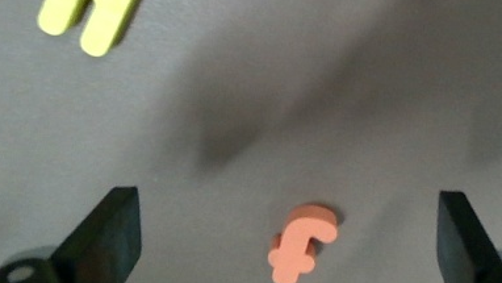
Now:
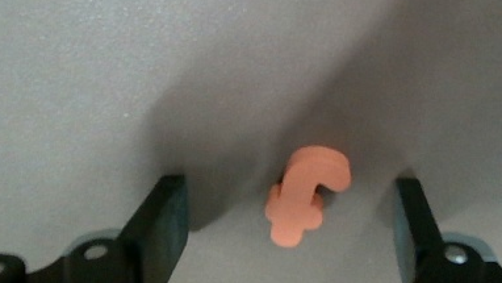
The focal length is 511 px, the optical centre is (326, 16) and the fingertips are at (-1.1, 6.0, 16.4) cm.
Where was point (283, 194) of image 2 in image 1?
[283, 246]
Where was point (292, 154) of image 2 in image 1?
[290, 213]
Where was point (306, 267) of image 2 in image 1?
out of view
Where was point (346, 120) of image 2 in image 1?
[334, 180]
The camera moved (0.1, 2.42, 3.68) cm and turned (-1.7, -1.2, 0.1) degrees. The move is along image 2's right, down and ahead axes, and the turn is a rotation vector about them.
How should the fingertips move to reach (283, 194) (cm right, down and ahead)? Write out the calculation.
Match in image 1: (283, 246)
Lens distortion: small
Corrected for the turn = (283, 246) rotated by (1.7, 1.2, -0.1) degrees = (295, 228)
Parallax in y = 228 - 194 = 34 px
Pixels from centre = 228 - 16 = 212 px
Depth = (focal length * move down - pixels from centre * move ahead) / parallax = (511 * 2.42 - 212 * 3.68) / 34 = (1236.62 - 780.16) / 34 = 456.46 / 34 = 13.4 cm
Right of the camera = (x - centre x) * depth / focal length = (283 - 326) * 13.4 / 511 = -1.1 cm
Down from the camera = (y - centre y) * depth / focal length = (194 - 16) * 13.4 / 511 = 4.7 cm
Offset = (right, down, depth) - fingertips = (-1.1, 4.7, 13.4) - (-1.1, 6.0, 16.4) = (0.0, -1.3, -3.0) cm
Between the fingers? maybe
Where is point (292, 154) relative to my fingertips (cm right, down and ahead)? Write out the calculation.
Match in image 1: (290, 213)
Lens distortion: small
Corrected for the turn = (290, 213) rotated by (1.7, 1.2, -0.1) degrees = (301, 196)
Parallax in y = 196 - 154 = 42 px
Pixels from centre = 196 - 16 = 180 px
Depth = (focal length * move down - pixels from centre * move ahead) / parallax = (511 * 2.42 - 180 * 3.68) / 42 = (1236.62 - 662.4) / 42 = 574.22 / 42 = 13.7 cm
Right of the camera = (x - centre x) * depth / focal length = (292 - 326) * 13.7 / 511 = -0.9 cm
Down from the camera = (y - centre y) * depth / focal length = (154 - 16) * 13.7 / 511 = 3.7 cm
Offset = (right, down, depth) - fingertips = (-0.9, 3.7, 13.7) - (-1.1, 6.0, 16.4) = (0.2, -2.3, -2.7) cm
Between the fingers? no
